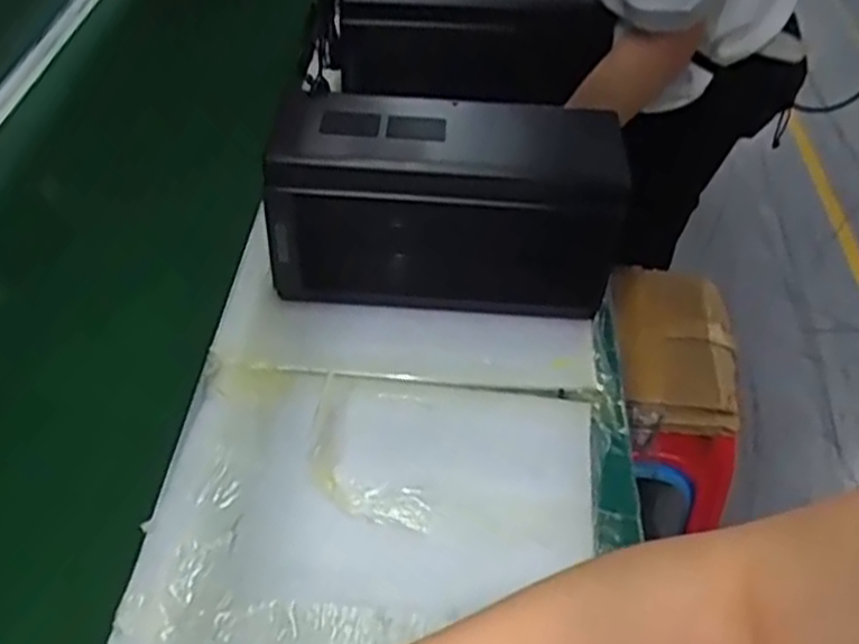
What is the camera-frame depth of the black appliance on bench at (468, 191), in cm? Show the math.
Edge pixels: (262, 195), (624, 218)
True span across the line of sight ≈ 38.2 cm
Span in pixels = √((624 − 262)² + (218 − 195)²) = 363 px
Focal length ≈ 820 px
Depth = focal length × true span / span in pixels = 820 × 38.2 / 363 = 86.3 cm
